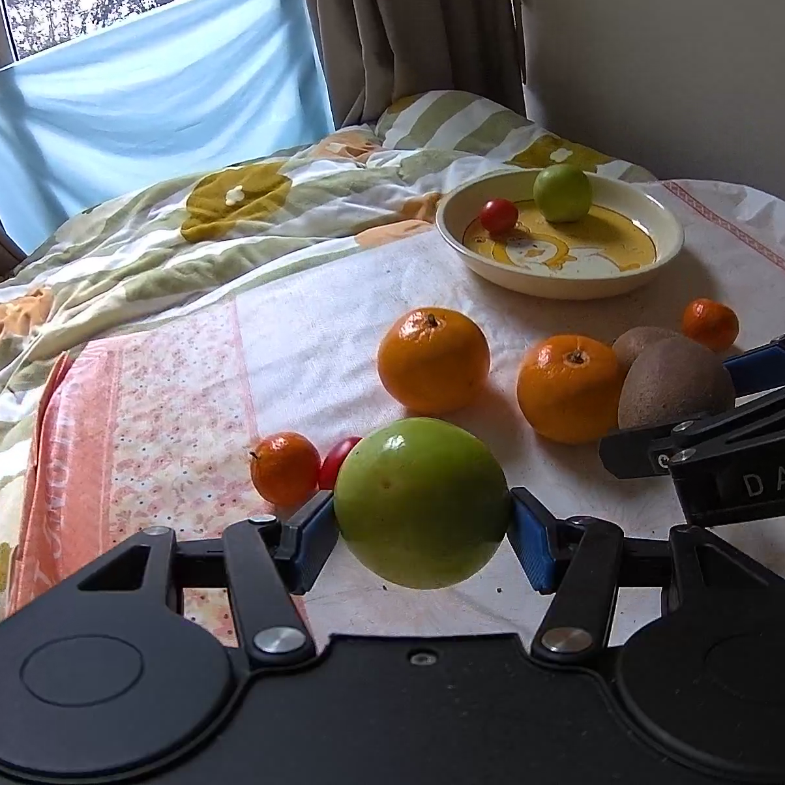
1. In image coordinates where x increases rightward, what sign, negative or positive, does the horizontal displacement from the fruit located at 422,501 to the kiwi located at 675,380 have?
positive
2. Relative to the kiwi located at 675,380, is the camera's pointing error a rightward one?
no
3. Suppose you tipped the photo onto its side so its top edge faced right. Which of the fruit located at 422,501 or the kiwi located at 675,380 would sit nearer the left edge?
the fruit
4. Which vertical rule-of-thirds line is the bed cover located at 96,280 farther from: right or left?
right
